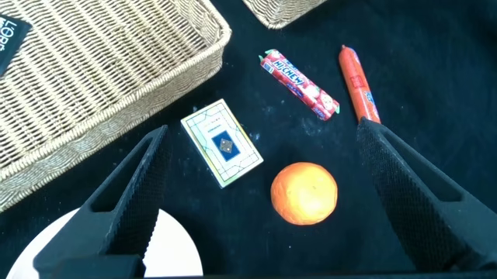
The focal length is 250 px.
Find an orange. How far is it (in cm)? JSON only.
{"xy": [304, 190], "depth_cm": 25.5}
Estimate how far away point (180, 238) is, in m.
0.23
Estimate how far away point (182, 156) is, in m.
0.30
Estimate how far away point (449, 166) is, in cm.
38.9
